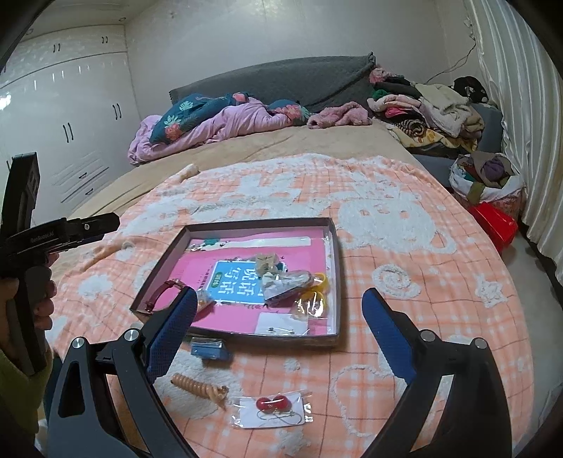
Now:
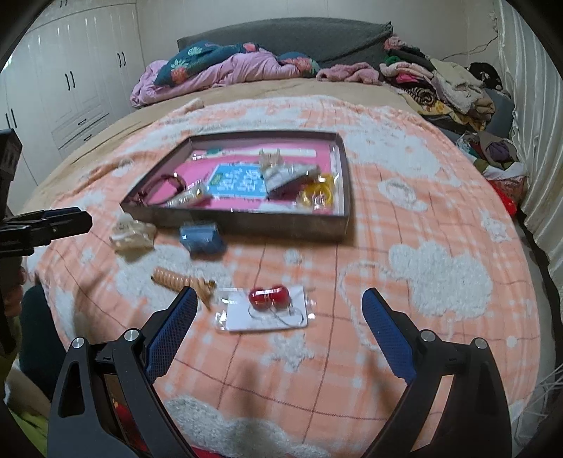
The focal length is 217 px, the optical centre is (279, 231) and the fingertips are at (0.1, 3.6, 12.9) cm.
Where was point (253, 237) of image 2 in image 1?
[255, 347]
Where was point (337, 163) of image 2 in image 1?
[331, 253]
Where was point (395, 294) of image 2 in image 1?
[382, 390]
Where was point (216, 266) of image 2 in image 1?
[226, 373]
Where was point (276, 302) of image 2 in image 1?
[279, 408]
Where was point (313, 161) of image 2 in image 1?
[307, 253]
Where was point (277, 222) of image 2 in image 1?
[275, 341]
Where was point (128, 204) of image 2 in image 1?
[137, 311]
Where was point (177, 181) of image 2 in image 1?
[180, 286]
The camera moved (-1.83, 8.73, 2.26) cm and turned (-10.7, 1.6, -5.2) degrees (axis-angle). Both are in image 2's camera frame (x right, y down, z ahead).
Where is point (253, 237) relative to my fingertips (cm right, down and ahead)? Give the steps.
Match in image 1: (255, 347)
Lens distortion: too large to triangulate
Estimated depth ≈ 24.1 cm
Right of the camera = (x − centre x) × depth ÷ focal length = (253 − 279) × 24.1 ÷ 217 = -2.9 cm
Down from the camera = (y − centre y) × depth ÷ focal length = (237 − 231) × 24.1 ÷ 217 = 0.7 cm
Offset = (right, down, depth) − fingertips = (-2.9, 0.7, 24.1) − (0.1, 3.6, 12.9) = (-3.0, -2.9, 11.2) cm
Would the fingertips close on that exact spot? no
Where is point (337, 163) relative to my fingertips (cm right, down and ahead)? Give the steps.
Match in image 1: (331, 253)
Lens distortion: too large to triangulate
Estimated depth ≈ 32.0 cm
Right of the camera ≈ 9.2 cm
Down from the camera ≈ -10.8 cm
Offset = (right, down, depth) − fingertips = (9.2, -10.8, 32.0) − (0.1, 3.6, 12.9) = (9.1, -14.4, 19.1) cm
Would the fingertips close on that exact spot? no
